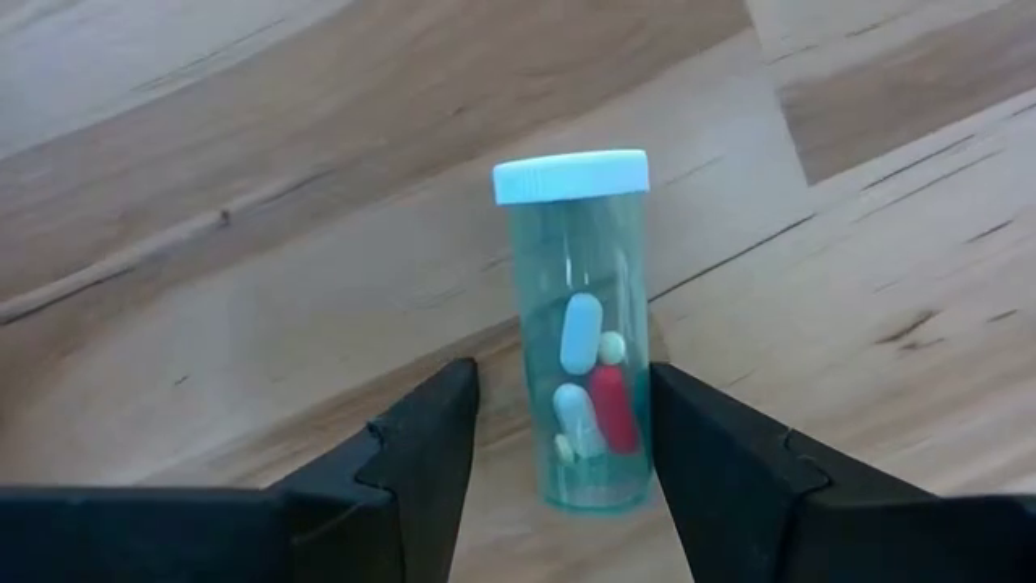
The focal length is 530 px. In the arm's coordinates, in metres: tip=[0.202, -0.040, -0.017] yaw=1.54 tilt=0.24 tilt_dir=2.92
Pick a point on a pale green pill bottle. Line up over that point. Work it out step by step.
Pale green pill bottle: pixel (578, 324)
Going straight down, the gripper lands at: (570, 387)
Gap right in the image ≈ 0.001 m
Gap up in the image ≈ 0.014 m
Image right, in the arm's axes = (cos(yaw), sin(yaw)) = (cos(1.54), sin(1.54)) = (0.031, 1.000)
Image up, in the arm's axes = (-sin(yaw), cos(yaw)) = (-1.000, 0.031)
Move = gap right × image right + gap up × image up = 0.001 × (0.031, 1.000) + 0.014 × (-1.000, 0.031) = (-0.014, 0.001) m
New position = tip + move = (0.202, -0.040) + (-0.014, 0.001) = (0.188, -0.039) m
Length of the move = √((-0.014)² + 0.001²) = 0.014 m
Lined up before the move (within 0.02 m)? 0.014 < 0.02, so yes
